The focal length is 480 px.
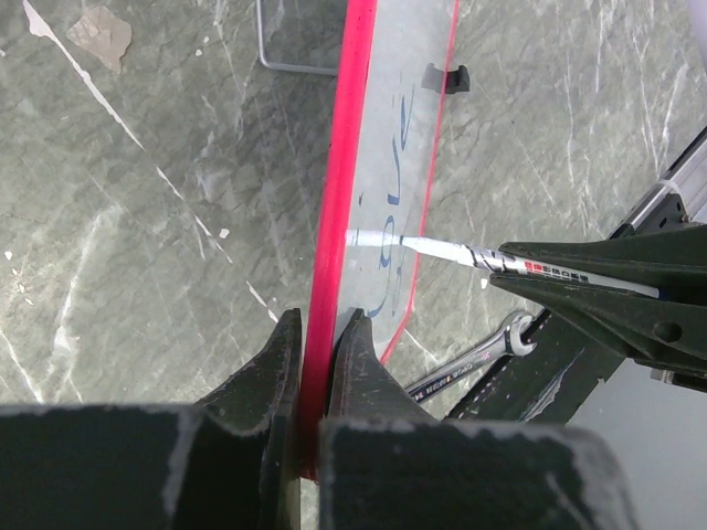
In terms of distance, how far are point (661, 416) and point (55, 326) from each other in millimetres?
667

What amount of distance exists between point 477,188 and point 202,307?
0.262 metres

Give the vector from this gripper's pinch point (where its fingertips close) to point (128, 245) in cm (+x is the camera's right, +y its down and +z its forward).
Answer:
(-13.6, -3.1, 15.5)

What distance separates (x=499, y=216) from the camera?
0.451 meters

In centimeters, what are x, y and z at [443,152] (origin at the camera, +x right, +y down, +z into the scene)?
(7.8, -9.7, 41.4)

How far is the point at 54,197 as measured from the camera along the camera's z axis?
28.2 cm

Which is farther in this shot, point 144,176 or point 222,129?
point 222,129

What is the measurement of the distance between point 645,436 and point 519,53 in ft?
1.572

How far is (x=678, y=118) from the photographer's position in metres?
0.575

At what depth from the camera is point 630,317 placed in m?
0.194

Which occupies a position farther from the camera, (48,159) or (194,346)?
(194,346)

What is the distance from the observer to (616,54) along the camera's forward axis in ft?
1.680

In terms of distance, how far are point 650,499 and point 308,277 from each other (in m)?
0.555

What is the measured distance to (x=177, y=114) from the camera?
31.1 cm

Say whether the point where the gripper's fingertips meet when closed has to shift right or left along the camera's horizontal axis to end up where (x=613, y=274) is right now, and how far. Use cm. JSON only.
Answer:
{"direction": "right", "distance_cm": 12.5}

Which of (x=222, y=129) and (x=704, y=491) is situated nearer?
(x=222, y=129)

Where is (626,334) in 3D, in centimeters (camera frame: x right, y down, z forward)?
(12.4, 3.1, 21.7)

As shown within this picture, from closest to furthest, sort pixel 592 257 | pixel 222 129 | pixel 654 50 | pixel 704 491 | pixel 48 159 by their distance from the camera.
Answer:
pixel 592 257
pixel 48 159
pixel 222 129
pixel 654 50
pixel 704 491

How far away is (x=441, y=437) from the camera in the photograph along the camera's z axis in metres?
0.034

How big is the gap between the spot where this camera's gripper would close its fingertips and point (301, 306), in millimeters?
217

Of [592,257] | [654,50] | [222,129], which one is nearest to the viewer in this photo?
[592,257]

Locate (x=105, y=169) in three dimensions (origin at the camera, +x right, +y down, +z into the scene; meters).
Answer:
(-0.155, -0.060, 0.294)

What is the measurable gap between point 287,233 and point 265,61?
0.402 ft

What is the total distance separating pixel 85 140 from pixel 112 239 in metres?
0.062

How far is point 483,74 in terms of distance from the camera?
0.428 m

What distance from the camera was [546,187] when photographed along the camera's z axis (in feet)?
1.563

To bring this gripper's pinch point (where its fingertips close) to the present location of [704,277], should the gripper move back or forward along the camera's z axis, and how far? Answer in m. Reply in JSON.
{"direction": "forward", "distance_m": 0.037}
